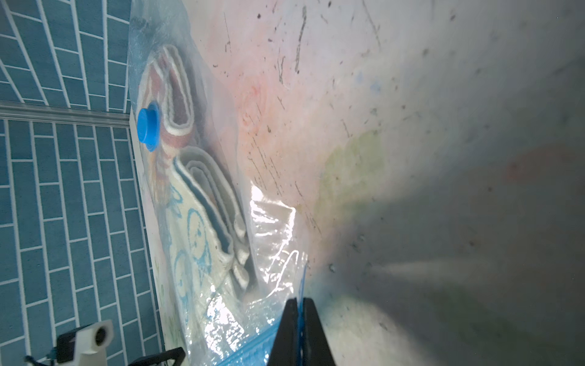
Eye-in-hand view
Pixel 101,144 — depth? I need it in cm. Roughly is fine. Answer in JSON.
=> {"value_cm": 66}
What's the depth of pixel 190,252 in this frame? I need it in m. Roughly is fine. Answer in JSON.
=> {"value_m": 0.18}
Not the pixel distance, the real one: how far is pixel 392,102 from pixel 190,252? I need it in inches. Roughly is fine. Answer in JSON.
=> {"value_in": 7}
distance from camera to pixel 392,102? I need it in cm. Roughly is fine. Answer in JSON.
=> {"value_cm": 8}
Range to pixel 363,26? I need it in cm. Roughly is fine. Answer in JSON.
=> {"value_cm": 8}
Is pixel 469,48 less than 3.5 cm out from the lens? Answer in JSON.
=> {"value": false}
